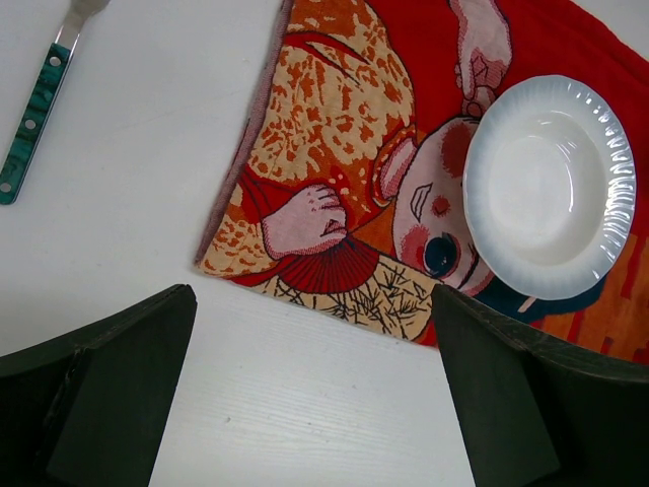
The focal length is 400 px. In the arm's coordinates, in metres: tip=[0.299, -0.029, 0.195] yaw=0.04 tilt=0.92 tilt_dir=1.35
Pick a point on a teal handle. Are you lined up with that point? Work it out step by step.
Teal handle: pixel (55, 66)
Going straight down, the gripper lands at: (251, 267)
Gap right in the image: about -0.132 m
Gap up in the image: about 0.142 m
Image right, in the arm's axes = (cos(yaw), sin(yaw)) = (cos(0.04), sin(0.04)) = (0.999, 0.040)
Image up, in the arm's axes = (-sin(yaw), cos(yaw)) = (-0.040, 0.999)
Move = gap right * image right + gap up * image up = -0.132 * (0.999, 0.040) + 0.142 * (-0.040, 0.999) = (-0.138, 0.137) m
New position = tip + move = (0.299, -0.029) + (-0.138, 0.137) = (0.161, 0.108) m
Distance to move = sqrt((-0.138)^2 + 0.137^2) = 0.194 m
Lined up (within 0.02 m)? 0.194 >= 0.02, so no
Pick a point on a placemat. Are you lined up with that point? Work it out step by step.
Placemat: pixel (337, 220)
Going straight down, the gripper lands at: (251, 267)
Gap right in the image: about 0.073 m
Gap up in the image: about 0.037 m
Image right, in the arm's axes = (cos(yaw), sin(yaw)) = (cos(0.04), sin(0.04)) = (0.999, 0.040)
Image up, in the arm's axes = (-sin(yaw), cos(yaw)) = (-0.040, 0.999)
Move = gap right * image right + gap up * image up = 0.073 * (0.999, 0.040) + 0.037 * (-0.040, 0.999) = (0.071, 0.040) m
New position = tip + move = (0.299, -0.029) + (0.071, 0.040) = (0.370, 0.011) m
Distance to move = sqrt(0.071^2 + 0.040^2) = 0.081 m
Lined up (within 0.02 m)? 0.081 >= 0.02, so no
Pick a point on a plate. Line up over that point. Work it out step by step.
Plate: pixel (549, 182)
Going straight down, the gripper lands at: (251, 267)
Gap right in the image: about 0.299 m
Gap up in the image: about 0.078 m
Image right, in the arm's axes = (cos(yaw), sin(yaw)) = (cos(0.04), sin(0.04)) = (0.999, 0.040)
Image up, in the arm's axes = (-sin(yaw), cos(yaw)) = (-0.040, 0.999)
Move = gap right * image right + gap up * image up = 0.299 * (0.999, 0.040) + 0.078 * (-0.040, 0.999) = (0.296, 0.090) m
New position = tip + move = (0.299, -0.029) + (0.296, 0.090) = (0.595, 0.061) m
Distance to move = sqrt(0.296^2 + 0.090^2) = 0.309 m
Lined up before the move (within 0.02 m)? 0.309 >= 0.02, so no
